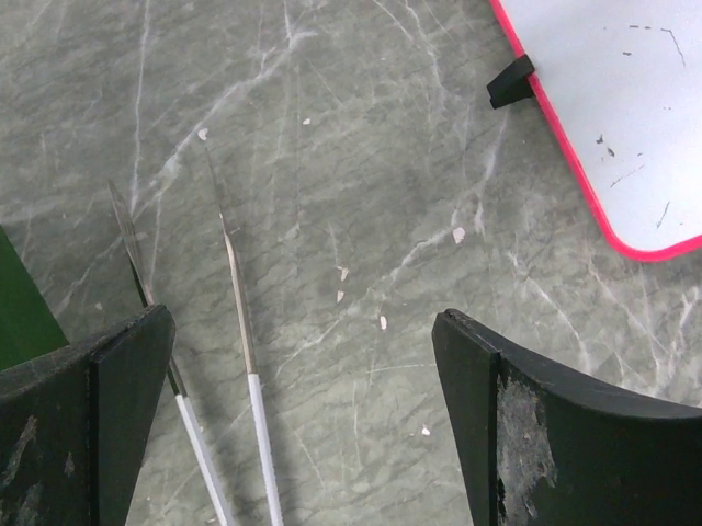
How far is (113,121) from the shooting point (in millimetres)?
347

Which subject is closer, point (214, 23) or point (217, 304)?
point (217, 304)

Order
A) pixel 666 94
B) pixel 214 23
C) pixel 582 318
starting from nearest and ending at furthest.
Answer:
pixel 666 94, pixel 582 318, pixel 214 23

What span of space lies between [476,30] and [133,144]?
0.880ft

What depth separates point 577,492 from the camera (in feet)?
0.226

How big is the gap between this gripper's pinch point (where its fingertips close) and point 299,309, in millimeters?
154

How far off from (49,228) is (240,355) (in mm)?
170

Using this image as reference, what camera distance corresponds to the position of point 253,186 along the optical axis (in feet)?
1.073

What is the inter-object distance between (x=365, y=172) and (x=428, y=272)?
0.081m

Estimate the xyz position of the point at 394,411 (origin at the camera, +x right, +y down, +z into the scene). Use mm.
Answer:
(25, 87, 282)

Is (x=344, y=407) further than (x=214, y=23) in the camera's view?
No

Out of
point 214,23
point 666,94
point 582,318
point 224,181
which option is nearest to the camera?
point 666,94

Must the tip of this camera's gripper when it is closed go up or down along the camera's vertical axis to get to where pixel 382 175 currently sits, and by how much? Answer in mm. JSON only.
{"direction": "up", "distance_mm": 77}

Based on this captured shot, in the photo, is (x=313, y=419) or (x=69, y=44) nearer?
(x=313, y=419)

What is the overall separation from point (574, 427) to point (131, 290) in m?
0.299

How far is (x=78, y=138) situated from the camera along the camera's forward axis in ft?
1.130

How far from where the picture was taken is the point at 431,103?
34.0cm

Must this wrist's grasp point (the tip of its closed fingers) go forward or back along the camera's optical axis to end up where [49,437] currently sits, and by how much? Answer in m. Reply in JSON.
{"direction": "back", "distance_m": 0.067}

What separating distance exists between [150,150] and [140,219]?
54 mm

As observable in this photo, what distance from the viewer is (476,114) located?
1.104ft

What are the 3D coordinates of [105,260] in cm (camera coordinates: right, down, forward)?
(-16.9, -0.2, 31.6)

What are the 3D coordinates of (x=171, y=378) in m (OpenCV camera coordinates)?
(-0.102, 0.066, 0.264)

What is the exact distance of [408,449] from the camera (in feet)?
0.904

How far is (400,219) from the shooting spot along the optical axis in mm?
316

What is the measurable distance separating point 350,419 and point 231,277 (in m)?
0.116

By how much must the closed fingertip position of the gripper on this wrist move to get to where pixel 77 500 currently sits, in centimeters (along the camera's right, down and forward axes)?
(-3.9, 2.9, -5.8)

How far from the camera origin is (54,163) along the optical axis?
0.339 meters
